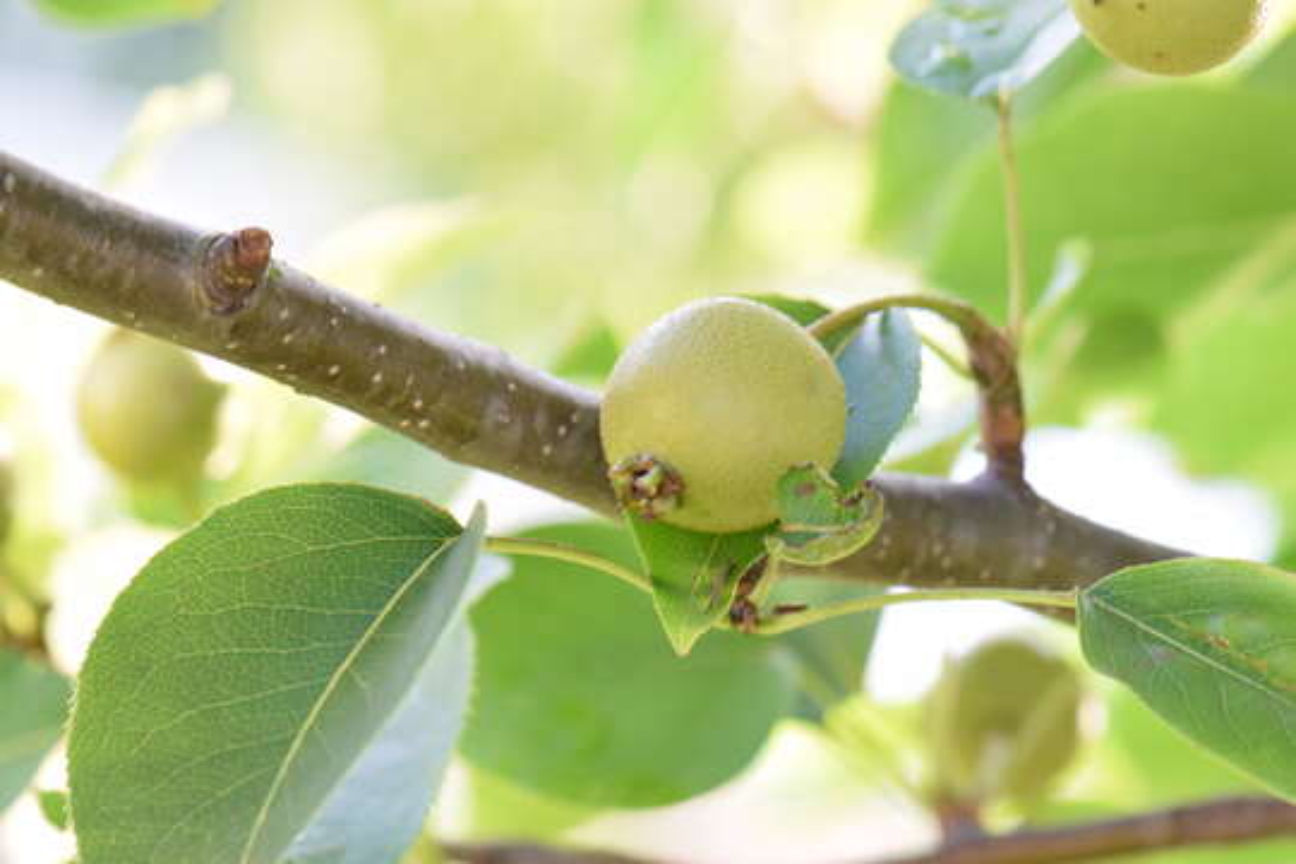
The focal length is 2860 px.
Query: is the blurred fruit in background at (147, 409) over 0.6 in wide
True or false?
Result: true
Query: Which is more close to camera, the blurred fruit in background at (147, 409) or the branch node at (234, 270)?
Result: branch node
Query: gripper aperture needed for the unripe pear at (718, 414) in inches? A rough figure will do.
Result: 1
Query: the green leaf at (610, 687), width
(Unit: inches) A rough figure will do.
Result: 2
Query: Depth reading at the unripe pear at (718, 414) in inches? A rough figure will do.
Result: 13
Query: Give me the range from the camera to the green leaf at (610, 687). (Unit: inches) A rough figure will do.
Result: 19
